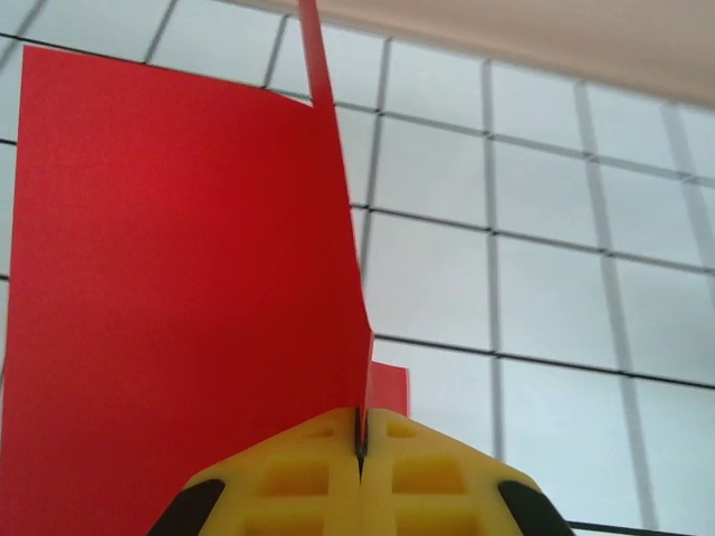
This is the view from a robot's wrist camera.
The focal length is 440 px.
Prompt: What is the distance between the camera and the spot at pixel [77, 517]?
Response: About 5.2 inches.

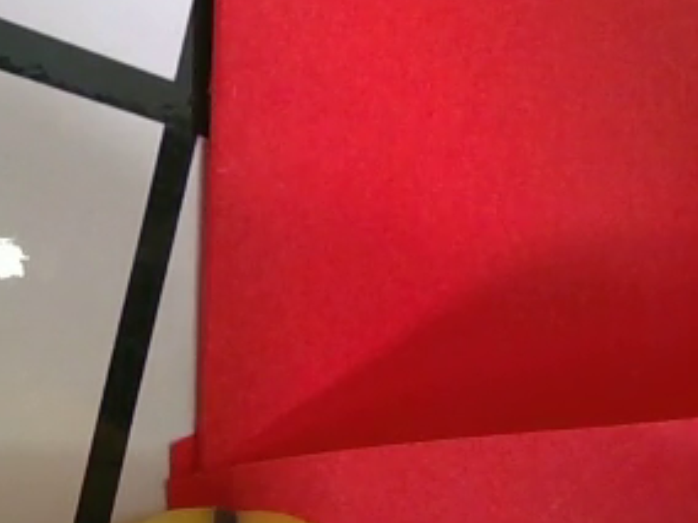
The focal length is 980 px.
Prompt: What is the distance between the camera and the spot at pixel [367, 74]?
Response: About 4.1 inches.

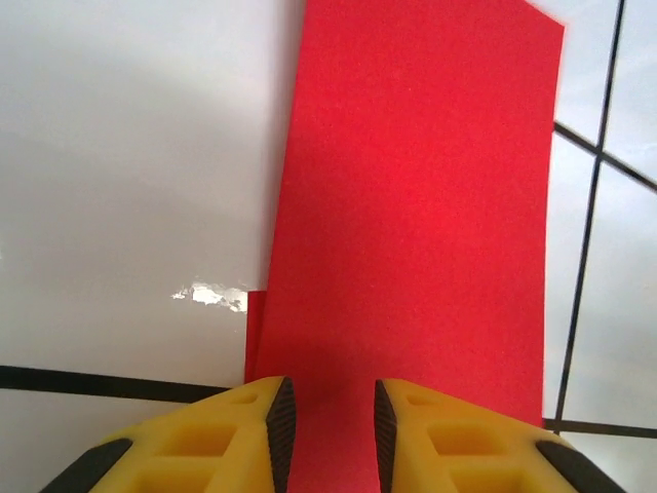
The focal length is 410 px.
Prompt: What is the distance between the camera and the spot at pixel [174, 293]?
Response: About 3.3 inches.

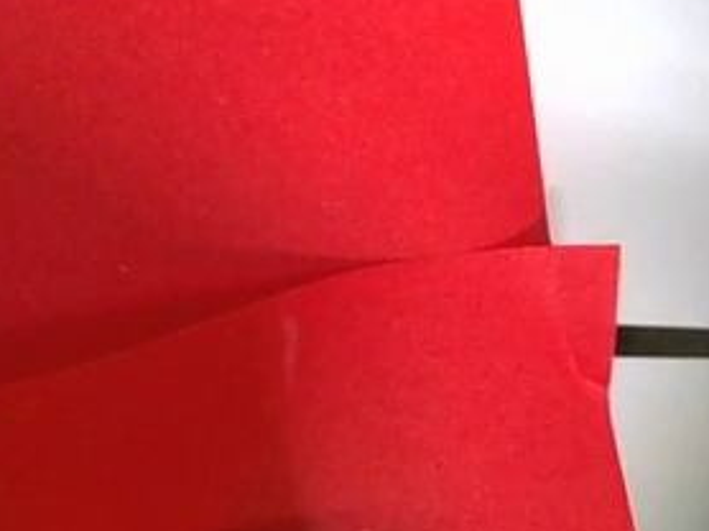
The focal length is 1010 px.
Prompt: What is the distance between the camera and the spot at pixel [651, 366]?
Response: About 5.2 inches.

